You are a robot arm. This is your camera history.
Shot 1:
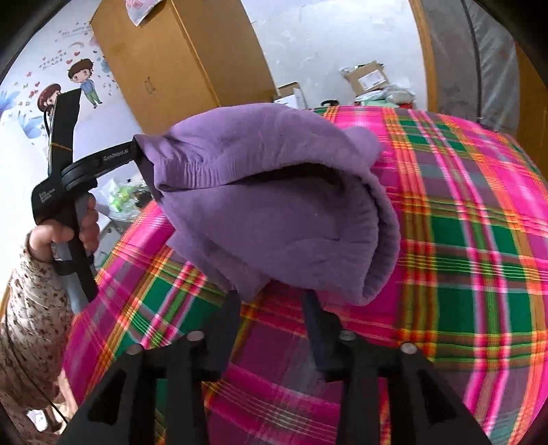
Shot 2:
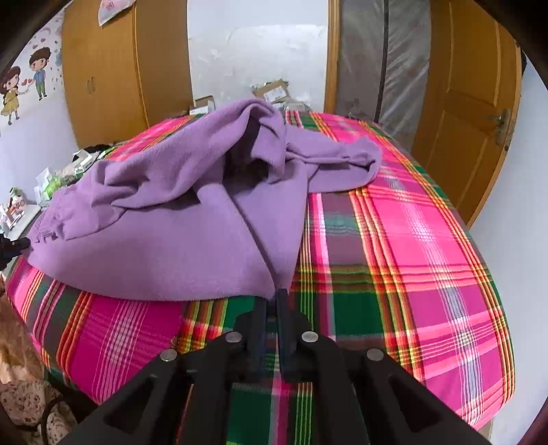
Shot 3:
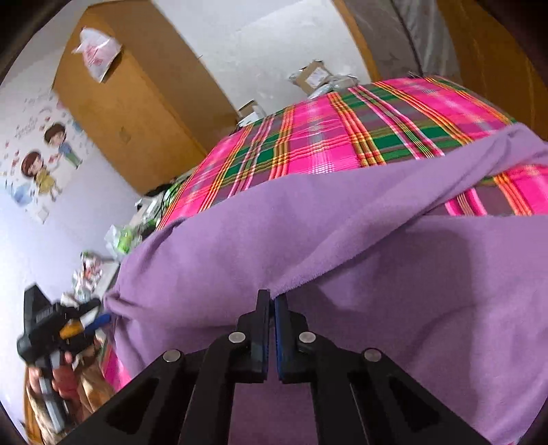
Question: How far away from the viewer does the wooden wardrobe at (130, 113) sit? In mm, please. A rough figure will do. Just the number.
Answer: 820

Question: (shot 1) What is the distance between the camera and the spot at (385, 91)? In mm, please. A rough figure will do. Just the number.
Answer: 695

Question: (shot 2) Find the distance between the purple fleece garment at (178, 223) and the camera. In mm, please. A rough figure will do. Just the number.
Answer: 186

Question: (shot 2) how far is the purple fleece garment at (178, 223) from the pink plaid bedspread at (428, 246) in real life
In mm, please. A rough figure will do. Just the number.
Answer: 257

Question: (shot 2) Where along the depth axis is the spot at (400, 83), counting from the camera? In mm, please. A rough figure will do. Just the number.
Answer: 1057

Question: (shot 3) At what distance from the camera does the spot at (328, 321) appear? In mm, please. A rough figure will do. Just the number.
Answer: 133

